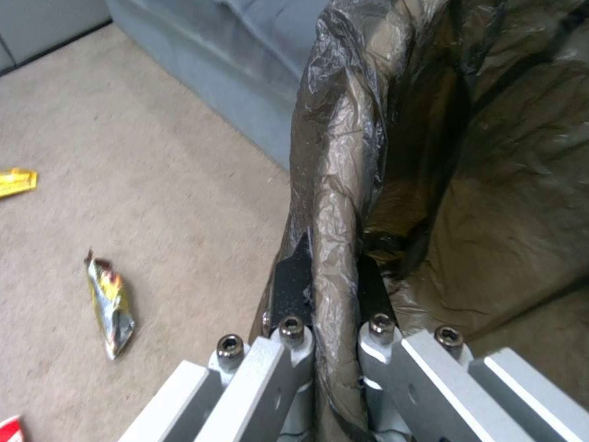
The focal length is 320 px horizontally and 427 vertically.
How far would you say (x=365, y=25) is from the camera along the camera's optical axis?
0.407ft

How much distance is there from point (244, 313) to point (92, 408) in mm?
274

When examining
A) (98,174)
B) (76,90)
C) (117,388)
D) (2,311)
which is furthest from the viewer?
(76,90)

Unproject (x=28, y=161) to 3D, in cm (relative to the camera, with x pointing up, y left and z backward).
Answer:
(12.6, 75.4, -90.0)

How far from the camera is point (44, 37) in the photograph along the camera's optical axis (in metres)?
1.141

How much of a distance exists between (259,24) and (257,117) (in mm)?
237

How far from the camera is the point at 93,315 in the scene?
24.72 inches

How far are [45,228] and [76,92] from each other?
465 millimetres

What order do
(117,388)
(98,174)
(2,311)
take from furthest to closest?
(98,174)
(2,311)
(117,388)

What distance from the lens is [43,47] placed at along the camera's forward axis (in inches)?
45.38

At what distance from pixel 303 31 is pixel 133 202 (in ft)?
1.783

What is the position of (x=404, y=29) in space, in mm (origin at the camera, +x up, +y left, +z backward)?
(55, -42, -123)

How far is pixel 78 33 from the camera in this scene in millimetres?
1205

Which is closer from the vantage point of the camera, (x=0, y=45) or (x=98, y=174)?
(x=98, y=174)

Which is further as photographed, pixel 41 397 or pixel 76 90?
pixel 76 90

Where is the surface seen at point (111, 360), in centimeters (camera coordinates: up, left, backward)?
(-18.8, 32.7, -56.9)

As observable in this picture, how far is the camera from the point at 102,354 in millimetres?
577

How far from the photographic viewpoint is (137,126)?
949 millimetres

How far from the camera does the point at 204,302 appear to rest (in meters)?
0.611

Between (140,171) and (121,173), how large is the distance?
2.11 inches

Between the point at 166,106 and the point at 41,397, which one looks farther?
the point at 166,106

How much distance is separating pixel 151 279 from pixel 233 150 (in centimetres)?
32.6

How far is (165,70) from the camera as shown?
3.586ft
